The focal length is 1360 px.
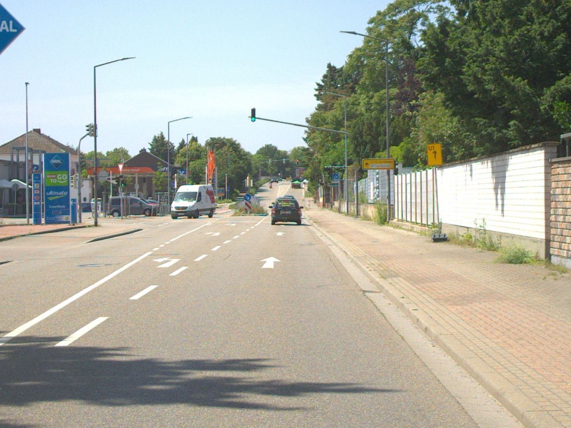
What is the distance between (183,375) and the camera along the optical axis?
448 inches

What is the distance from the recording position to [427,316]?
1650cm

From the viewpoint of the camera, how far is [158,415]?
9.37m

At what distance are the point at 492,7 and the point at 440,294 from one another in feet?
41.5

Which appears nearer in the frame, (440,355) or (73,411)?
(73,411)

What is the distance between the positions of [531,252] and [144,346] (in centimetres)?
1429

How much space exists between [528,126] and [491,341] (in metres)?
15.5

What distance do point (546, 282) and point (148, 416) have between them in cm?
1348

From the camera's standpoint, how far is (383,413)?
9505mm

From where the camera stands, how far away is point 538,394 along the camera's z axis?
10.0 m

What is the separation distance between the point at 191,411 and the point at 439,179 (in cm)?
3961

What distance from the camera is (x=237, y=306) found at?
1873 centimetres

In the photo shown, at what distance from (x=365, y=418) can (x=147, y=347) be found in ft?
14.9

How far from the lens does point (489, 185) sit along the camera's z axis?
114ft

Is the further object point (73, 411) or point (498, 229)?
point (498, 229)

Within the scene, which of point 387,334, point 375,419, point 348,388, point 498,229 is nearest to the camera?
point 375,419

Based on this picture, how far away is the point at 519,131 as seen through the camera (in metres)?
29.7

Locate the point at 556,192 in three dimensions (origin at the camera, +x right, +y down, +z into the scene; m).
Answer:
(5.14, -0.40, 25.90)

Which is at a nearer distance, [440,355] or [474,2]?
[440,355]

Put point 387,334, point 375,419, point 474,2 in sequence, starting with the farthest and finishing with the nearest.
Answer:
point 474,2
point 387,334
point 375,419

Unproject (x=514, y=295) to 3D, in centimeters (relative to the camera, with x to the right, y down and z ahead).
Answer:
(322, 114, 1922)

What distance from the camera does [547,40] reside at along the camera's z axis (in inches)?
1148

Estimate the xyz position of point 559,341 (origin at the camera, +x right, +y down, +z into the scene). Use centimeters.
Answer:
(268, 124, 1335)
